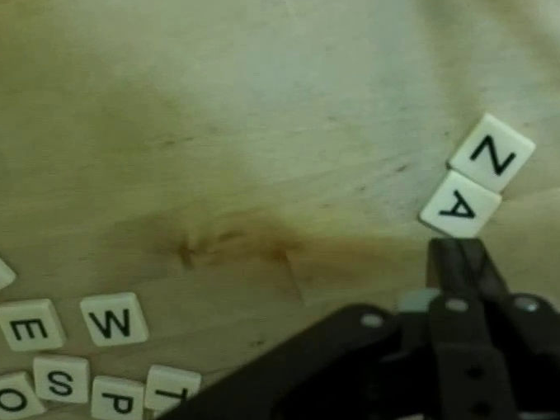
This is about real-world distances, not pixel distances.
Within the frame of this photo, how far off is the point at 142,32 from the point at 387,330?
4.29 inches

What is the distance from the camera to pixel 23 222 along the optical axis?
0.204 meters

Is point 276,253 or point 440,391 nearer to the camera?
point 440,391

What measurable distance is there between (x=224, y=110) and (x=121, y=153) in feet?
0.115

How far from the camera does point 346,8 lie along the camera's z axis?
164 mm

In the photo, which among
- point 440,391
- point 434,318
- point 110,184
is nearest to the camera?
point 440,391

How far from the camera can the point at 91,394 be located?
0.235 meters

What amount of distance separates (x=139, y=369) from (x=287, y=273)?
0.069 m

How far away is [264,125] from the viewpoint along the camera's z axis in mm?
181

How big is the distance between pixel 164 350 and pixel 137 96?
9.3 cm

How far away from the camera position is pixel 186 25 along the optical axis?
0.560 feet

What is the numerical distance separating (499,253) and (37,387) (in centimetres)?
17.1

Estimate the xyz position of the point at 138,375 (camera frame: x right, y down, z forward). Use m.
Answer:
(-0.051, 0.061, 0.228)

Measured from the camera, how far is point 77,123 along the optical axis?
18.7cm

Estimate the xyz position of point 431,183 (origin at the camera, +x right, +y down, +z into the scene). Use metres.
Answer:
(0.047, -0.008, 0.183)

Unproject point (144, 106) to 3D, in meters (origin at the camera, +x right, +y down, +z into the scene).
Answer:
(-0.039, -0.030, 0.182)

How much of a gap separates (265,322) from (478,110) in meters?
0.101

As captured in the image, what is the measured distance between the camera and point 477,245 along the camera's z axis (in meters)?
0.156

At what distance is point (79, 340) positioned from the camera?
0.223m

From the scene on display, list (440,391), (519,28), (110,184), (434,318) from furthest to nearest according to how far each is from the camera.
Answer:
(110,184), (519,28), (434,318), (440,391)

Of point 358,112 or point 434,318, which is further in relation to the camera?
point 358,112

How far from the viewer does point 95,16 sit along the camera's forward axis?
6.78 inches

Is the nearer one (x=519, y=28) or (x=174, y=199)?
(x=519, y=28)
